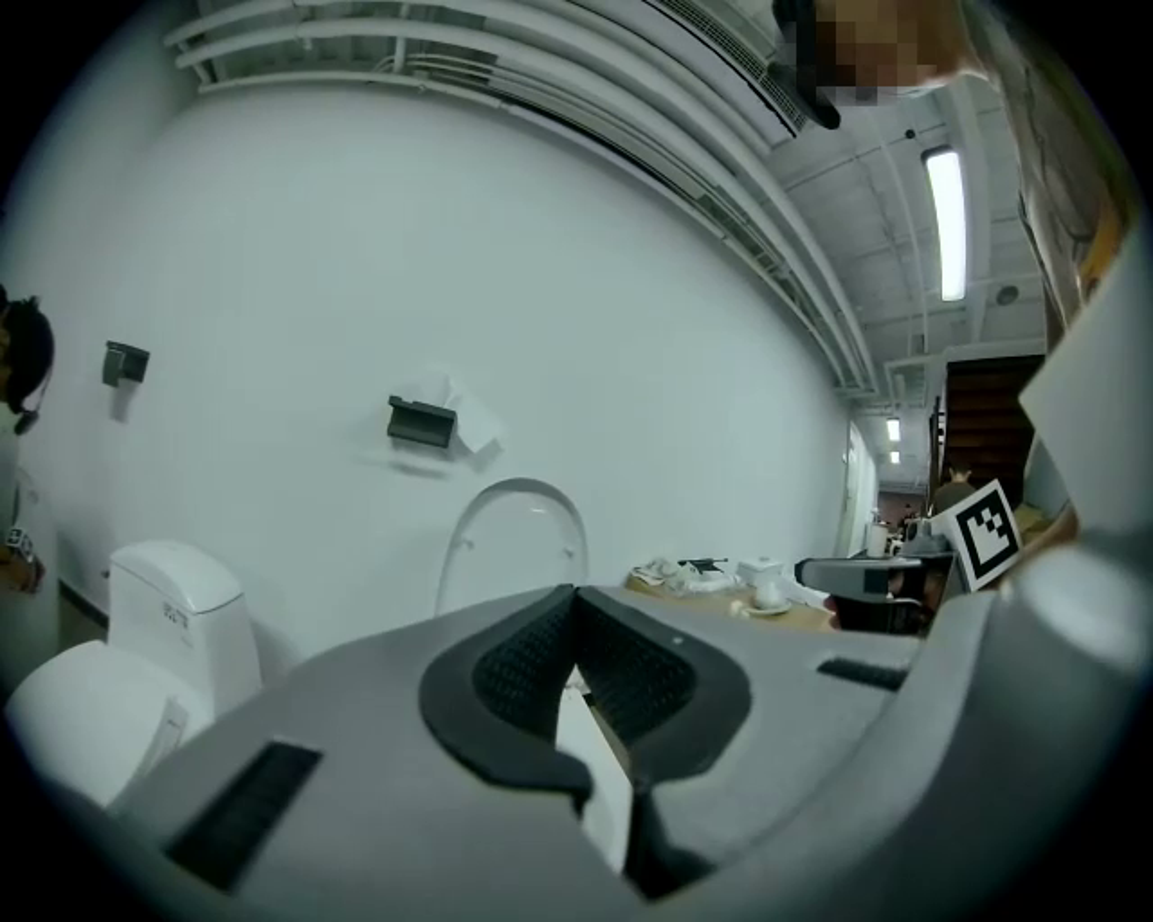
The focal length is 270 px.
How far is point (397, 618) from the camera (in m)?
0.655
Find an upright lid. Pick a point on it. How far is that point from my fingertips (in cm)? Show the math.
Where the fingertips would meet: pixel (594, 582), depth ≈ 11.0 cm
Upright lid: pixel (514, 541), depth ≈ 65.1 cm
Ahead = object depth - fingertip depth = 65.1 - 11.0 = 54.1 cm
Right of the fingertips ≈ -16.2 cm
Down from the fingertips ≈ 15.6 cm
Straight-line distance = sqrt(ahead^2 + right^2 + down^2) = sqrt(54.1^2 + (-16.2)^2 + 15.6^2) = 58.6 cm
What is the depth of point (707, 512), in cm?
126.4
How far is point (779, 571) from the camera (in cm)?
129.8
